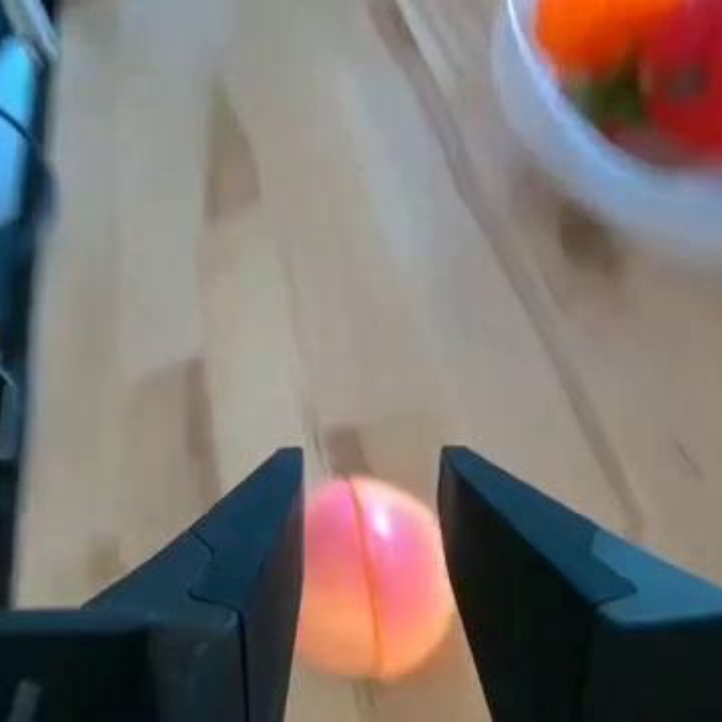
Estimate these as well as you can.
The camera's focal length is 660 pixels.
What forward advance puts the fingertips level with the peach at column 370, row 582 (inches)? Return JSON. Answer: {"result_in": 1.4}
